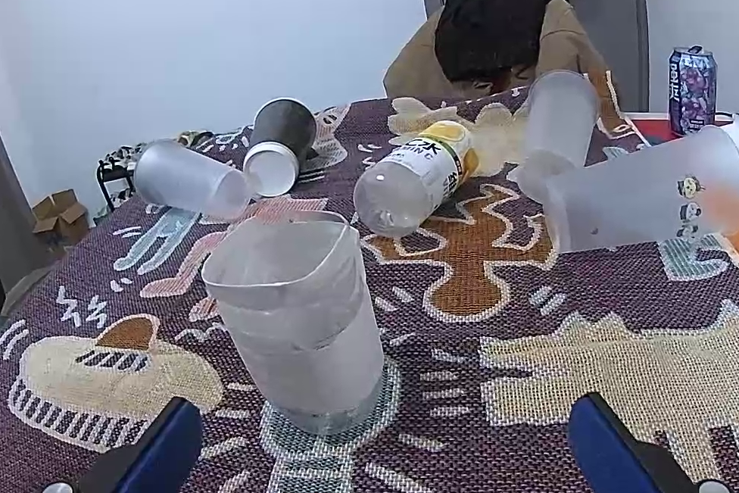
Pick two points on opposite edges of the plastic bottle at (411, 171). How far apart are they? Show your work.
Physical size ~ 5.8 cm
Edge pixels: (392, 152), (441, 202)
Size in pixels = sqrt((441 - 392)**2 + (202 - 152)**2) = 70 px
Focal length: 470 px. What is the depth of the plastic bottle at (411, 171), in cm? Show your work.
Depth = focal length * physical size / size in pixels = 470 * 5.8 / 70 = 38.9 cm
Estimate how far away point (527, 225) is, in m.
0.37
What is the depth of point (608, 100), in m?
0.54
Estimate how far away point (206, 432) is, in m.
0.25
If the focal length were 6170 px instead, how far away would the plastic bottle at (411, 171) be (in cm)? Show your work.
Depth = focal length * physical size / size in pixels = 6170 * 5.8 / 70 = 511.2 cm
